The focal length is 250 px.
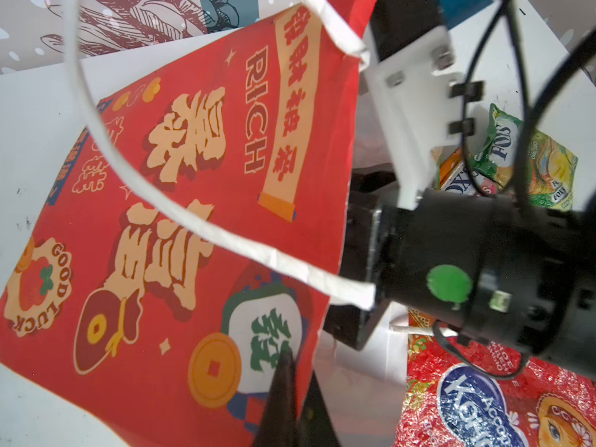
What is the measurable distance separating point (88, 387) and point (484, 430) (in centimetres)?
30.3

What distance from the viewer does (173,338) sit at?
116 millimetres

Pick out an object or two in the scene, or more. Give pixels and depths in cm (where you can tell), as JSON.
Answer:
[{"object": "paper bag", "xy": [150, 295], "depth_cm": 13.1}, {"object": "white cord handle", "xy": [166, 208]}]

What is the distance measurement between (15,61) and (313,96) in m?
0.49

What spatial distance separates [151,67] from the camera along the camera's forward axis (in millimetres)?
361

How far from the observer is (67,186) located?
0.21m

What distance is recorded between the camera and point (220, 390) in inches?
3.82

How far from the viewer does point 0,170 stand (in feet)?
0.98

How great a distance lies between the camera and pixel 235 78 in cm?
13.8

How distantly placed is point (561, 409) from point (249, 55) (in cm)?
38.6

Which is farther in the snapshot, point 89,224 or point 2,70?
point 2,70

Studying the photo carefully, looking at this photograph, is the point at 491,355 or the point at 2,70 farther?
the point at 2,70

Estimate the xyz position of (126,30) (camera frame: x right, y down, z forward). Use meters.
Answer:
(-0.250, -0.263, 0.360)

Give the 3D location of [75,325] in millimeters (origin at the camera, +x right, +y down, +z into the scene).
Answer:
(-135, 58, 153)

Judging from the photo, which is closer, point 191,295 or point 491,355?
point 191,295

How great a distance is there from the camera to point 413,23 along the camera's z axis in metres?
0.10

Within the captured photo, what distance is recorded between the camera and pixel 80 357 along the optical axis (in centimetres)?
14.3

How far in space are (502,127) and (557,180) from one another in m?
0.09
